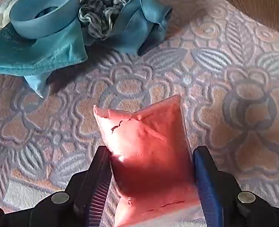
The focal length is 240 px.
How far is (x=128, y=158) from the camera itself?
108 mm

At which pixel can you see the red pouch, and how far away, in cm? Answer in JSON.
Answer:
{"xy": [147, 162], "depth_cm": 10.8}

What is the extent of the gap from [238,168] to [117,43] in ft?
0.494

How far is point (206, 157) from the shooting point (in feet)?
0.335

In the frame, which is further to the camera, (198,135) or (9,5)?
(9,5)

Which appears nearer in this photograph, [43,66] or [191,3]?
[43,66]

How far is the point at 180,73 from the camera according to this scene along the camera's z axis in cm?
19.6

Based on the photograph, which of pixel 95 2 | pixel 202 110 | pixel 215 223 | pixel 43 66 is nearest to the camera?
pixel 215 223

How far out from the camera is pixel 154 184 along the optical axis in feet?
0.346

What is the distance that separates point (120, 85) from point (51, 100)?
6.6 cm

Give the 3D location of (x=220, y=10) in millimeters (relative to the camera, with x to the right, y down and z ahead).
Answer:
(88, -111, 230)

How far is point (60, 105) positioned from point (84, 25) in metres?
0.073

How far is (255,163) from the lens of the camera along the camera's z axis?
0.142 m

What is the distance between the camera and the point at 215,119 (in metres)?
0.166

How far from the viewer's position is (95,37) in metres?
0.194

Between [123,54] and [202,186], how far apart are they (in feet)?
0.519

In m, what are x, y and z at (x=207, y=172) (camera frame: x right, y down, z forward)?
(0.027, 0.024, 0.091)

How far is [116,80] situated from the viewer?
20.5 centimetres
